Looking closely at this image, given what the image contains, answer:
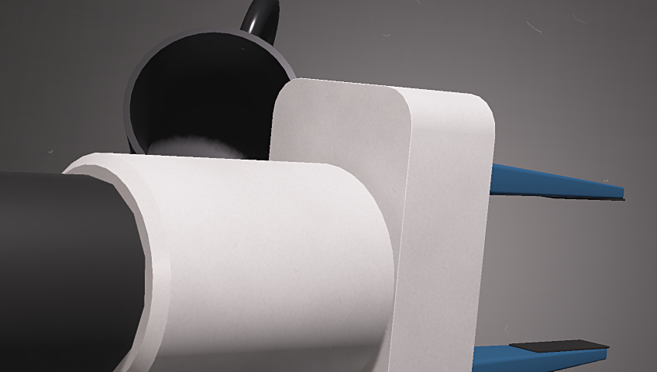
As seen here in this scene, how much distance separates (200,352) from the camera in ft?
1.255

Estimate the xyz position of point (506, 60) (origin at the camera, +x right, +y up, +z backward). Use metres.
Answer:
(0.089, 0.063, -0.796)

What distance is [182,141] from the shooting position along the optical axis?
0.771 meters

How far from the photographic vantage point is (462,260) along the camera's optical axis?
0.438 m

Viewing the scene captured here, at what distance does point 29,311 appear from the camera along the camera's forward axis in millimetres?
353

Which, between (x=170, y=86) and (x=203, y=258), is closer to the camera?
(x=203, y=258)

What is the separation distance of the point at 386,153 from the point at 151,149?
1.172ft

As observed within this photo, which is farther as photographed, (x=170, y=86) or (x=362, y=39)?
(x=362, y=39)

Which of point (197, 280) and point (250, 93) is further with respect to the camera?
point (250, 93)

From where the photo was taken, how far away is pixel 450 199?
1.419ft

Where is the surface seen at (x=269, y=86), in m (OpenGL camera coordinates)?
(-0.027, 0.046, -0.737)

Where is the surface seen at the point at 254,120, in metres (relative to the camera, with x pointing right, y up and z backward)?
(-0.036, 0.032, -0.776)

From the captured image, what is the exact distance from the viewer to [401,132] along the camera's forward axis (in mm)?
423

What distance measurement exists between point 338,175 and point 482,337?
33.4 cm

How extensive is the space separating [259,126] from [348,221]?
36.6 cm

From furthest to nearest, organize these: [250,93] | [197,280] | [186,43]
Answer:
1. [250,93]
2. [186,43]
3. [197,280]

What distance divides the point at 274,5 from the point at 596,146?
0.176 meters

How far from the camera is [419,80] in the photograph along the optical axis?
0.791 m

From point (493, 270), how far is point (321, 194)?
1.164 feet

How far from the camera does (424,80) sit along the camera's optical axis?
79.1 centimetres

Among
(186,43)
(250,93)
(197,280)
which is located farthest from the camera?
(250,93)

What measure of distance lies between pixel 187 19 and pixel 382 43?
0.323 ft

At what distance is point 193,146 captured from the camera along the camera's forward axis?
2.528ft
